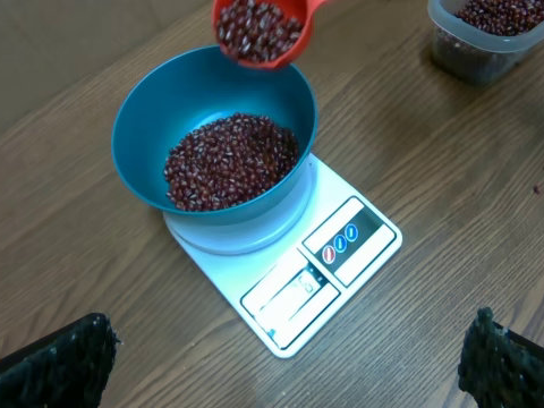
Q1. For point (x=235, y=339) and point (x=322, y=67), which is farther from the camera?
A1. point (x=322, y=67)

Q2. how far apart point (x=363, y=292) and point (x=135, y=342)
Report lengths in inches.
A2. ~8.1 in

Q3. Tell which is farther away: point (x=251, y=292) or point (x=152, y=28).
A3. point (x=152, y=28)

